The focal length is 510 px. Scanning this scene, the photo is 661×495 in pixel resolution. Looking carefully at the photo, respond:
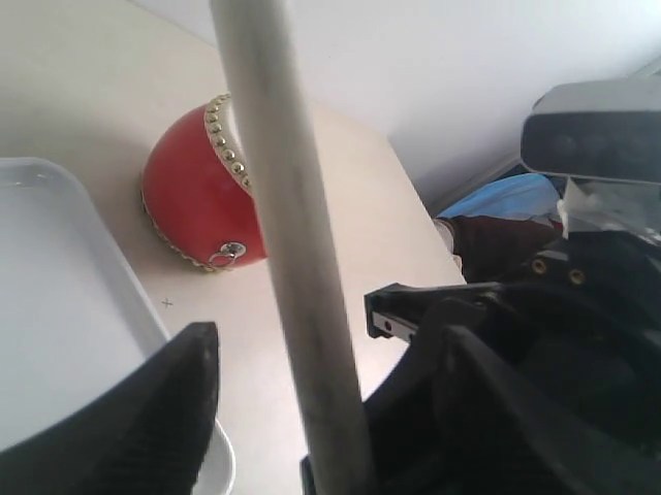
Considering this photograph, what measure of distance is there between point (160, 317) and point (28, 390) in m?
0.106

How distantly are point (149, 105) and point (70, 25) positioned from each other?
0.317 feet

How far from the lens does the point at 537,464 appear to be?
0.069 meters

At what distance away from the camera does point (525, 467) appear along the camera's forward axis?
0.240 feet

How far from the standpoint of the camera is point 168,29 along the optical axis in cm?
62.0

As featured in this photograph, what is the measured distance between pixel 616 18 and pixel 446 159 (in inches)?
18.60

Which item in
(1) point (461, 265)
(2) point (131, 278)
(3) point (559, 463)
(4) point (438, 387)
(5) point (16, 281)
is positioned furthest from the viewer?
(1) point (461, 265)

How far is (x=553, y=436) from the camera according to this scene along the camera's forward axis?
0.242ft

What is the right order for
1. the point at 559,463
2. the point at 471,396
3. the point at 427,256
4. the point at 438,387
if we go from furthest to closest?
1. the point at 427,256
2. the point at 438,387
3. the point at 471,396
4. the point at 559,463

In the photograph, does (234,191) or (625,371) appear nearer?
(625,371)

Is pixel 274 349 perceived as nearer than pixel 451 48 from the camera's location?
Yes

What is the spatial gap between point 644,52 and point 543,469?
4.692 ft

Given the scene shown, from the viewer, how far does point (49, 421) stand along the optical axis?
0.276 meters

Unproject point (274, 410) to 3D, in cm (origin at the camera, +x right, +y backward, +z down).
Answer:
(-4.3, -40.7, 14.9)

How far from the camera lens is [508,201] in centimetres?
180.5

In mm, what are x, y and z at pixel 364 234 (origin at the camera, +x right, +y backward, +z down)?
(51, -729, 14)

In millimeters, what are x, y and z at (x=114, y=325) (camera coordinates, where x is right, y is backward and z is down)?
(-142, -338, 67)

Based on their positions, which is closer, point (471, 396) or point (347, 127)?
point (471, 396)

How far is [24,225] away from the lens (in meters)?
0.328

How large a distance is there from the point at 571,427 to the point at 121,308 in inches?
12.86

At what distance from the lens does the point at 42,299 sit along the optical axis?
311mm

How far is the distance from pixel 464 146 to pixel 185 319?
1.063 metres

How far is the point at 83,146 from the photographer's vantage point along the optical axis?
406mm
